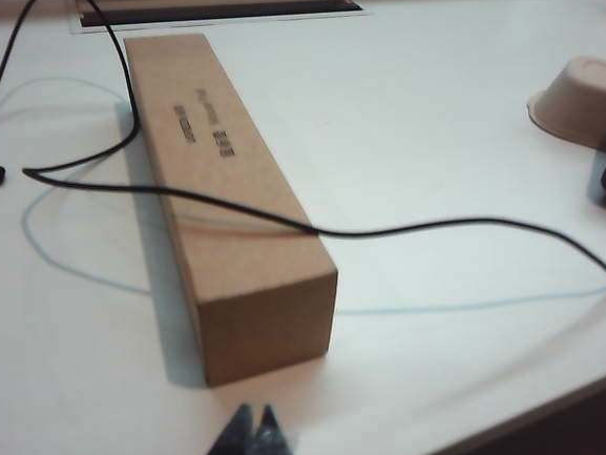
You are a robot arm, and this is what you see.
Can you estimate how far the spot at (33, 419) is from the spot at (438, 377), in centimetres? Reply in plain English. Between the spot at (438, 377) and the spot at (33, 419), the distance is 20.1 centimeters.
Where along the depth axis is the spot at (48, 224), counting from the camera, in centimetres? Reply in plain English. The spot at (48, 224) sits 31.8 centimeters from the camera.
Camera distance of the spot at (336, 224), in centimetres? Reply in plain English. In camera coordinates, the spot at (336, 224) has a depth of 34.4 centimeters.
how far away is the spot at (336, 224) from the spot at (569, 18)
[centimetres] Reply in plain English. A straight line from the spot at (569, 18) to the spot at (336, 224) would be 65.4 centimeters long.
